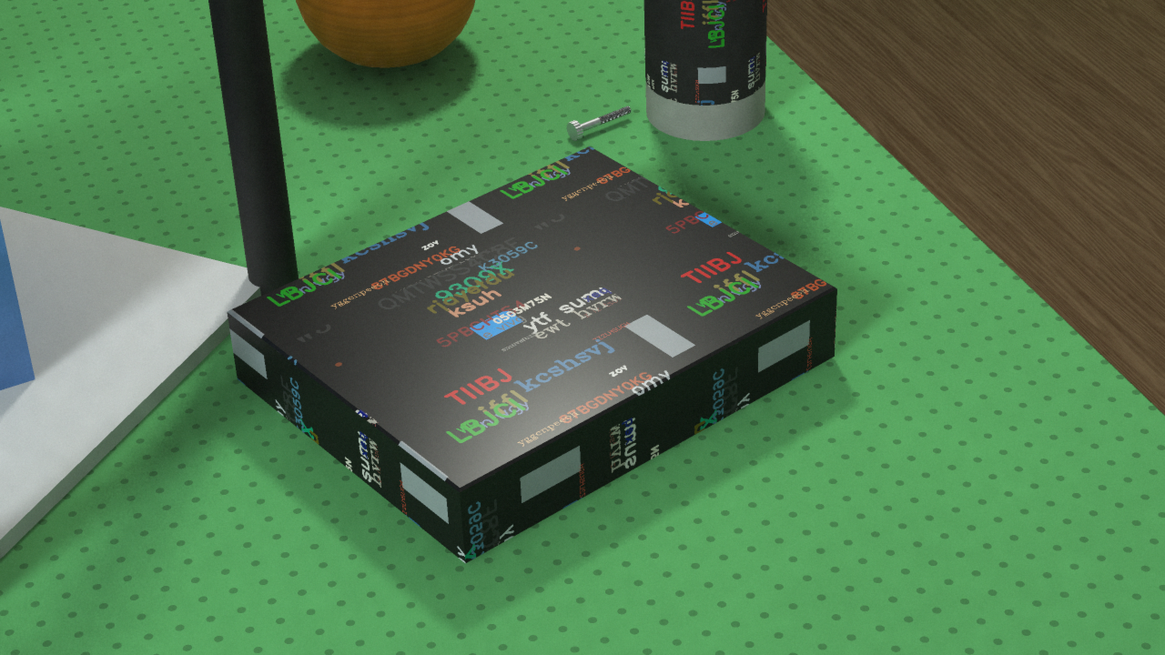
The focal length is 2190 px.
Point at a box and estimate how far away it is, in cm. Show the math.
Location: (531, 346)
Edges: (325, 449), (725, 224)
Size in pixels = √((725 - 325)² + (449 - 224)²) = 459 px
Real size ≈ 15.0 cm
Distance from the camera = focal length × real size / size in pixels = 2190 × 15.0 / 459 = 71.6 cm
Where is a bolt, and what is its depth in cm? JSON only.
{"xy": [579, 128], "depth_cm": 80.8}
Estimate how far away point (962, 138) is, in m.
2.01
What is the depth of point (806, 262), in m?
0.74
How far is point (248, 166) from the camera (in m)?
0.70
